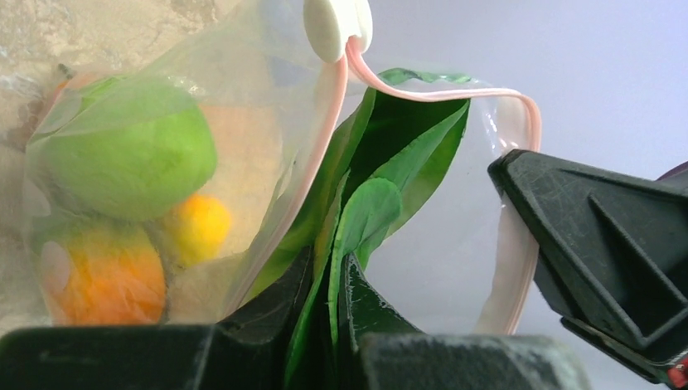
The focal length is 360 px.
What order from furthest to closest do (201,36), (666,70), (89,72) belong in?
(666,70), (201,36), (89,72)

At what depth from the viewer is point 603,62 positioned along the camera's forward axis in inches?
19.17

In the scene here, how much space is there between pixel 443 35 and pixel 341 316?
0.557 m

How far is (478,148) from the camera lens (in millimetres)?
552

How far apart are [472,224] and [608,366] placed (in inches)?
10.93

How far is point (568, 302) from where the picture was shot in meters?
0.154

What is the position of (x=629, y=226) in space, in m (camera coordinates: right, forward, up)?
(0.108, 0.133, -0.012)

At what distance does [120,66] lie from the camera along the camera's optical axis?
0.323 m

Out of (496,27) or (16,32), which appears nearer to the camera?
(16,32)

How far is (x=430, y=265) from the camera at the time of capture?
610 millimetres

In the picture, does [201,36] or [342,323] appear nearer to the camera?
[342,323]

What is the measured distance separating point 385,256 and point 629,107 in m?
0.421

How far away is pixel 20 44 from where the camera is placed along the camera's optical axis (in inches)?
9.96

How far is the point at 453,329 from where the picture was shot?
0.614m

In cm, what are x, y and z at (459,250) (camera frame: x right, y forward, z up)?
(19.2, 59.0, -9.2)

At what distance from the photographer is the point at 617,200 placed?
13.4cm

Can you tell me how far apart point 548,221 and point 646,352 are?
0.186ft
